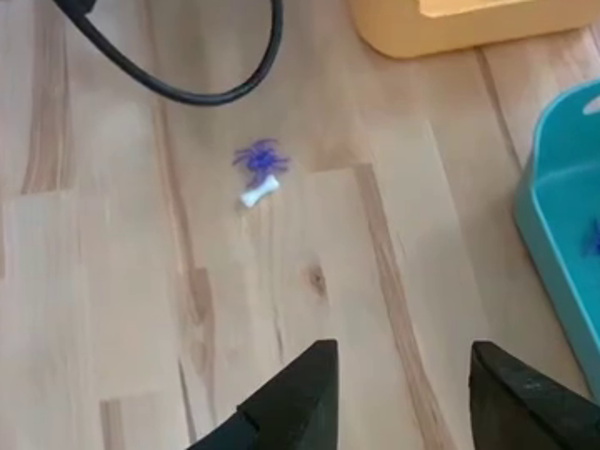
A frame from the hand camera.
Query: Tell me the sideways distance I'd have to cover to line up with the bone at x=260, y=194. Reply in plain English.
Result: The off-center distance of the bone at x=260, y=194 from the gripper centerline is 2.8 in left.
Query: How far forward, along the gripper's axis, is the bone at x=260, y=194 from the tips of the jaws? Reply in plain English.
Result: The fingertips would come level with the bone at x=260, y=194 after a forward move of 8.9 in.
